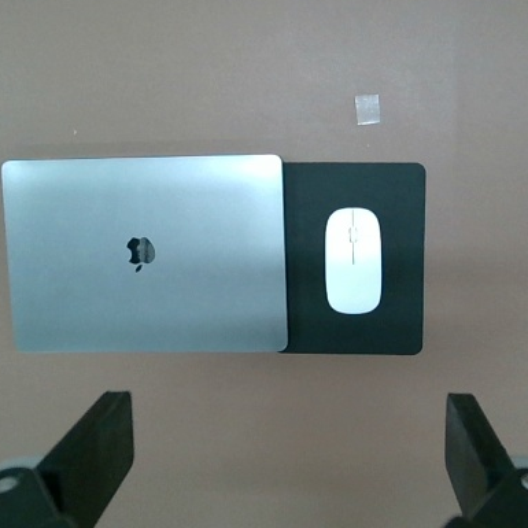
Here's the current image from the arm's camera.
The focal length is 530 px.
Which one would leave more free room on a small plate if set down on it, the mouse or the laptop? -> the mouse
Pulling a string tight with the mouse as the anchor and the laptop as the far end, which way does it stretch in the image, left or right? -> left
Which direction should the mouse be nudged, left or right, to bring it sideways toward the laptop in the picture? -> left
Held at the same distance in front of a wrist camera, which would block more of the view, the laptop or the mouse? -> the laptop
